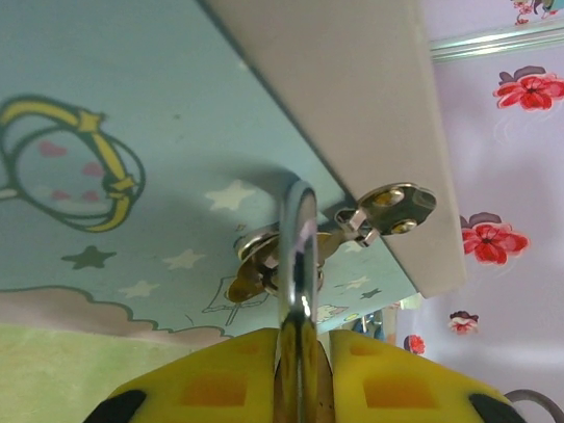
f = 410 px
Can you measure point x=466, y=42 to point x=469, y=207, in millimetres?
It's about 309 millimetres.
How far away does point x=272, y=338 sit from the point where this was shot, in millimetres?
It's 85 millimetres away.
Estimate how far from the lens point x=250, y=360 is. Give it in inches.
3.0 inches.
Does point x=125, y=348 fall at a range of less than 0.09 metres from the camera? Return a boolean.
false
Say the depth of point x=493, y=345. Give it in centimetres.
It's about 62.2 centimetres away.
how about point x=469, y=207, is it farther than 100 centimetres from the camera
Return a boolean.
false
